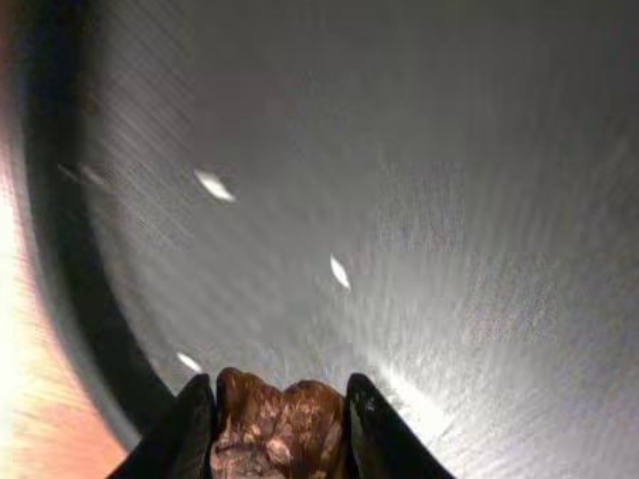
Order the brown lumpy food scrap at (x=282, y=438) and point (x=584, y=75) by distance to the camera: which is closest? The brown lumpy food scrap at (x=282, y=438)
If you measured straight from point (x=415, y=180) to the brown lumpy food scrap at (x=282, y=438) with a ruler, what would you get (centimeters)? 8.7 centimetres
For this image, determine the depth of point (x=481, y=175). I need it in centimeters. 14.1 centimetres
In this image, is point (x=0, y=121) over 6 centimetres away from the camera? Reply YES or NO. YES
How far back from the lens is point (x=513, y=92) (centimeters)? 13.3 centimetres
